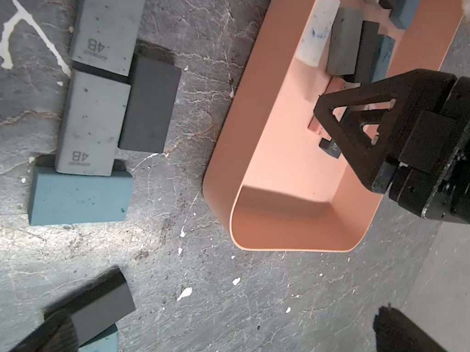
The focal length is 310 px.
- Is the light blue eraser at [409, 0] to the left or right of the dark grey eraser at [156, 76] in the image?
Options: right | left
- right
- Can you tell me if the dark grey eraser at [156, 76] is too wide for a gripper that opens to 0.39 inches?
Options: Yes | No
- Yes
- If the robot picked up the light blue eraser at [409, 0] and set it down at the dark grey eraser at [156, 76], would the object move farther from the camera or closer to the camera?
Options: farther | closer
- closer
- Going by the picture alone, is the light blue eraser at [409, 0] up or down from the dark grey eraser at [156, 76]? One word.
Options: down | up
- up
